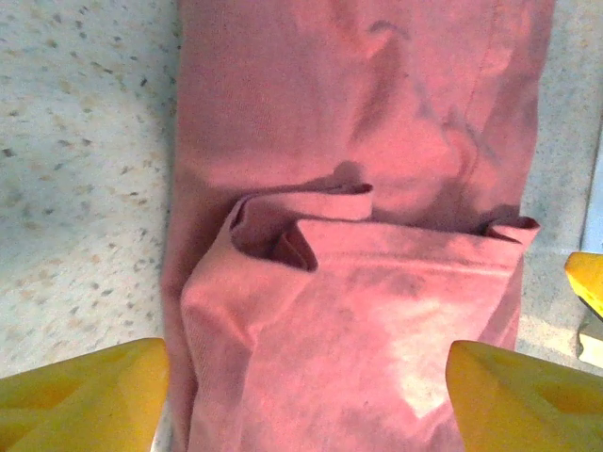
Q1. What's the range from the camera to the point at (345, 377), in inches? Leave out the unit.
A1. 7.0

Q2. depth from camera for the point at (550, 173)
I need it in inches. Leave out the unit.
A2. 11.9

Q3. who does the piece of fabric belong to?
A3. i can't tell who owns it from a photo.

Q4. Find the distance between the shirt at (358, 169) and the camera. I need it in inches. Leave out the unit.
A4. 6.6

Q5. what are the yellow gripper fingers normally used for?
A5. they're used for grasping and picking things up.

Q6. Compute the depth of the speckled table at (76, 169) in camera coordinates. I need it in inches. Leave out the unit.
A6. 4.5

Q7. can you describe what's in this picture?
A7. a reddish-pink piece of cloth, partly folded over, lies on a pale speckled surface with yellow gripper fingers at the lower edges of the view.

